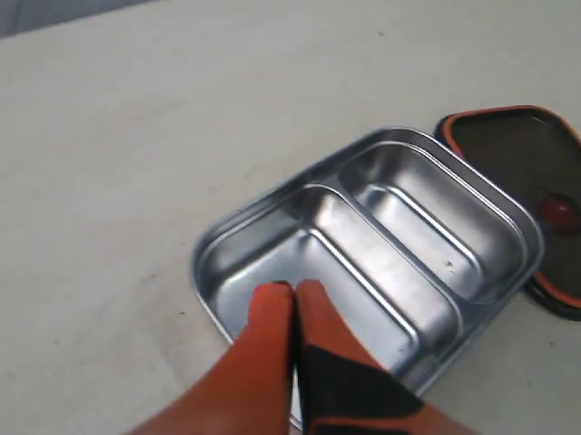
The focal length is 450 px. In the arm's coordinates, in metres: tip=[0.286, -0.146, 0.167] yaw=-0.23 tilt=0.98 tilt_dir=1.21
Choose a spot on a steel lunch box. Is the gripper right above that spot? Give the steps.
Steel lunch box: pixel (380, 235)
Going straight down, the gripper lands at: (230, 424)
Gap right in the image ≈ 0.091 m
Gap up in the image ≈ 0.115 m
Image right, in the arm's axes = (cos(yaw), sin(yaw)) = (cos(-0.23), sin(-0.23)) = (0.974, -0.228)
Image up, in the arm's axes = (-sin(yaw), cos(yaw)) = (0.228, 0.974)
Move = gap right · image right + gap up · image up = 0.091 · (0.974, -0.228) + 0.115 · (0.228, 0.974) = (0.115, 0.091) m
New position = tip + move = (0.286, -0.146) + (0.115, 0.091) = (0.401, -0.055) m
Length of the move = √(0.115² + 0.091²) = 0.147 m
Lined up (within 0.02 m)? 0.147 ≥ 0.02, so no
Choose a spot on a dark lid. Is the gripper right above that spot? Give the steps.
Dark lid: pixel (527, 172)
Going straight down, the gripper lands at: (230, 424)
Gap right in the image ≈ 0.265 m
Gap up in the image ≈ 0.224 m
Image right, in the arm's axes = (cos(yaw), sin(yaw)) = (cos(-0.23), sin(-0.23)) = (0.974, -0.228)
Image up, in the arm's axes = (-sin(yaw), cos(yaw)) = (0.228, 0.974)
Move = gap right · image right + gap up · image up = 0.265 · (0.974, -0.228) + 0.224 · (0.228, 0.974) = (0.309, 0.158) m
New position = tip + move = (0.286, -0.146) + (0.309, 0.158) = (0.595, 0.012) m
Length of the move = √(0.309² + 0.158²) = 0.347 m
Lined up (within 0.02 m)? 0.347 ≥ 0.02, so no
